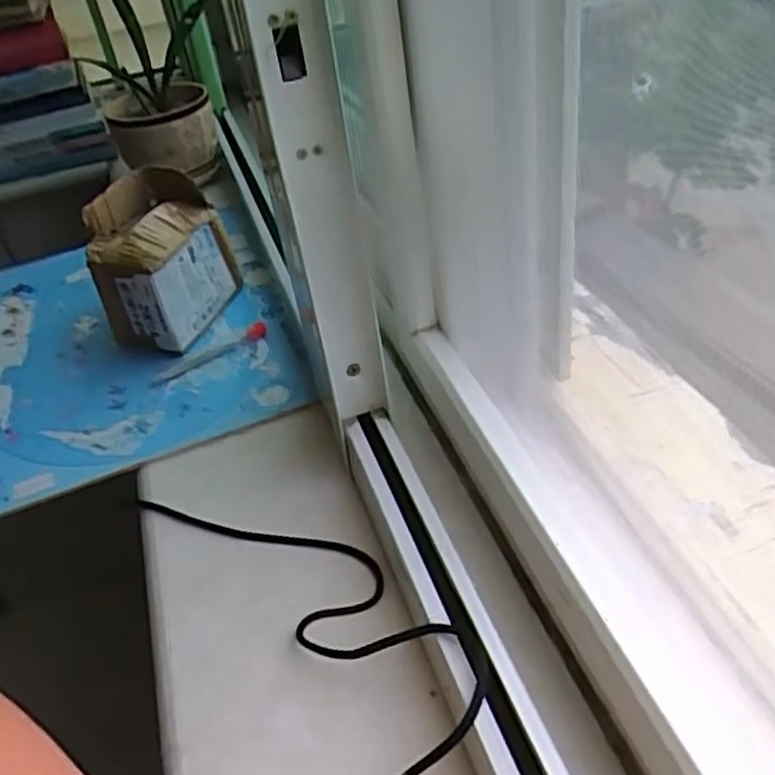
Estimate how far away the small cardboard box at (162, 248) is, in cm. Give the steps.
Edges: (128, 172), (192, 344)
True span ≈ 16.7 cm
Span in the image = sqrt((192 - 128)^2 + (344 - 172)^2) = 184 px
Focal length ≈ 740 px
Depth = focal length * true span / span in the image = 740 * 16.7 / 184 = 67.2 cm
